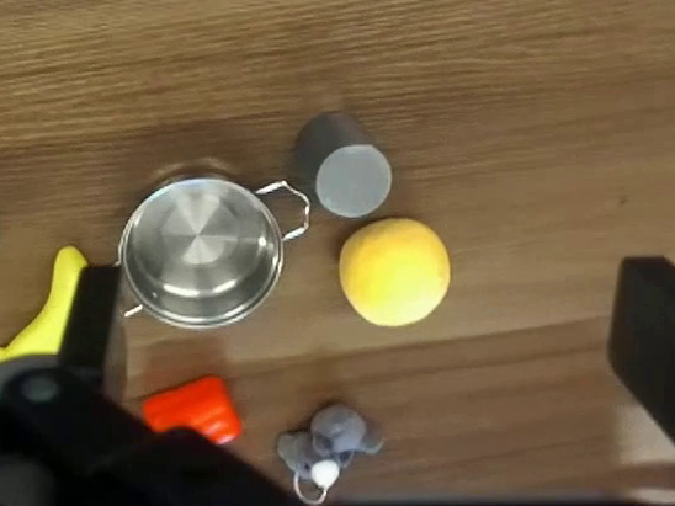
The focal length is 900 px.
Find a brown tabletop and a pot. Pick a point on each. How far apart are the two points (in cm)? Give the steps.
Brown tabletop: pixel (532, 88), depth ≈ 55.7 cm
Pot: pixel (203, 250), depth ≈ 57.9 cm
Offset in the image plane ≈ 22.7 cm
Depth offset = 57.9 − 55.7 = 2.2 cm
Straight-line distance = √(offset in the image plane² + depth offset²) = √(22.7² + 2.2²) = 22.8 cm
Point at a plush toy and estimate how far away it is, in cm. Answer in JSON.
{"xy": [336, 432], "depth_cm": 60.9}
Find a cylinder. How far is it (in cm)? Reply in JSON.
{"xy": [345, 169], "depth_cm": 49.8}
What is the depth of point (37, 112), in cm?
54.5
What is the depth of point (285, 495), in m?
0.089
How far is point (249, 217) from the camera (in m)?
0.572
